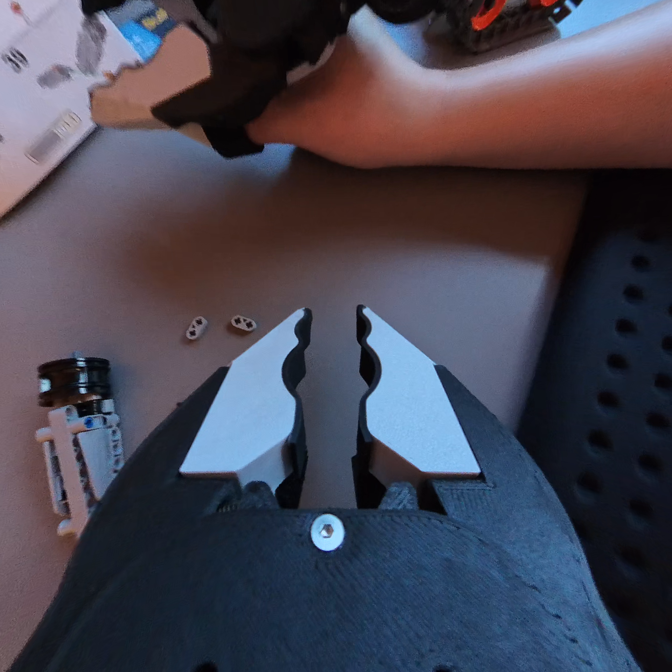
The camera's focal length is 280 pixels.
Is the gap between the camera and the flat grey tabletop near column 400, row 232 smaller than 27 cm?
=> Yes.
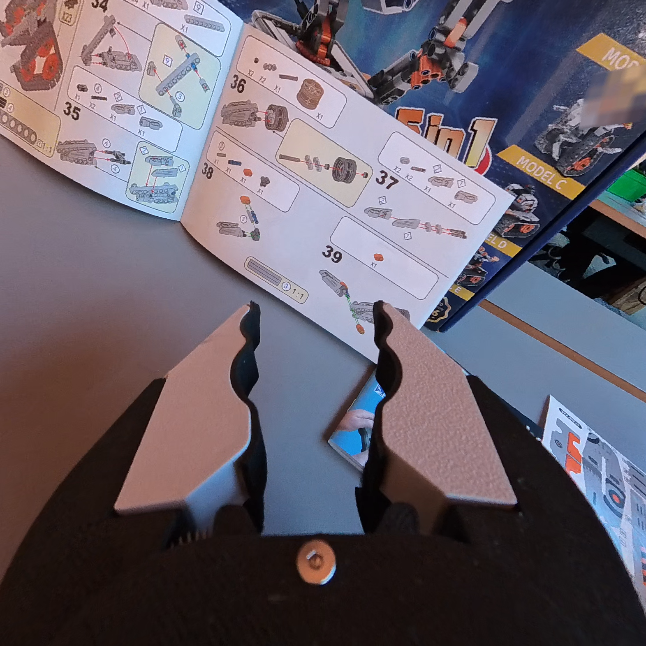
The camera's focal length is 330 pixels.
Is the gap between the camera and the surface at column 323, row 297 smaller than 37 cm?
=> Yes.
